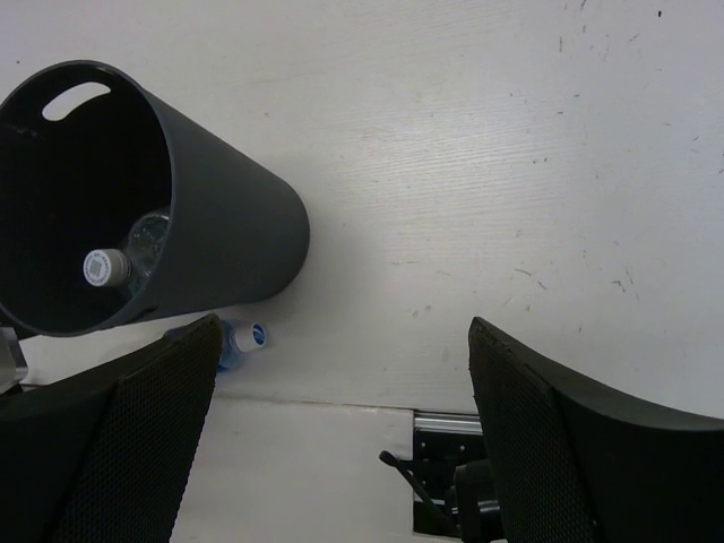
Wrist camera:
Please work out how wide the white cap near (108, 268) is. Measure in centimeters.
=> 3.5 cm or so.
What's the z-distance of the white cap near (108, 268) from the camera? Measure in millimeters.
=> The camera is 343 mm from the white cap near (108, 268).
